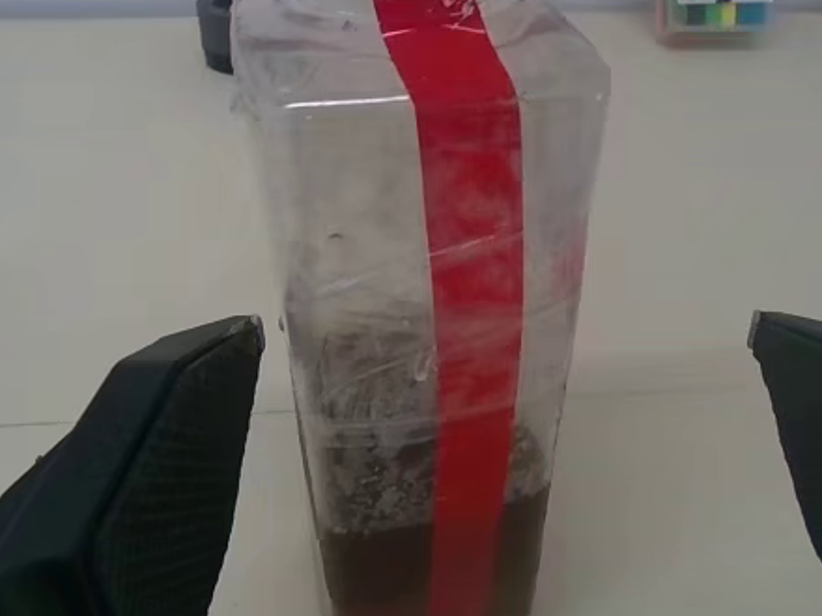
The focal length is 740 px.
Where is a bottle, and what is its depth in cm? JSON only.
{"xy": [426, 327], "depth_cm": 9.9}
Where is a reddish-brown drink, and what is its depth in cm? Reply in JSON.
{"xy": [382, 605], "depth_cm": 13.1}
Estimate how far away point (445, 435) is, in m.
0.11
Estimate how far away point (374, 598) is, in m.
0.13
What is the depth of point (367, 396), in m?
0.10
